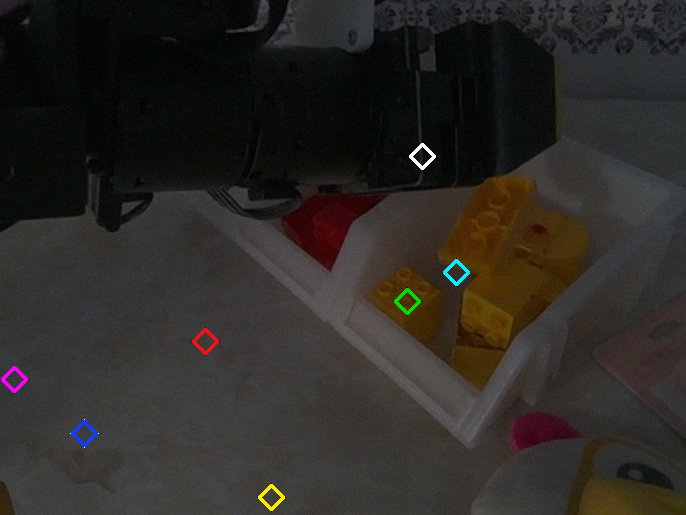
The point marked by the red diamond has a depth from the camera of 42.4 centimeters.
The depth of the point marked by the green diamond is 36.6 centimeters.
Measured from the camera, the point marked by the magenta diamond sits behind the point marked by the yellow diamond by 8.6 centimeters.
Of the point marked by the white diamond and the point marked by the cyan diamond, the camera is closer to the point marked by the white diamond.
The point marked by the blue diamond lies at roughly 38.5 centimeters from the camera.
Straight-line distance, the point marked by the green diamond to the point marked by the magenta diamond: 29.6 centimeters.
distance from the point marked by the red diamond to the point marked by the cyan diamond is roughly 18.4 centimeters
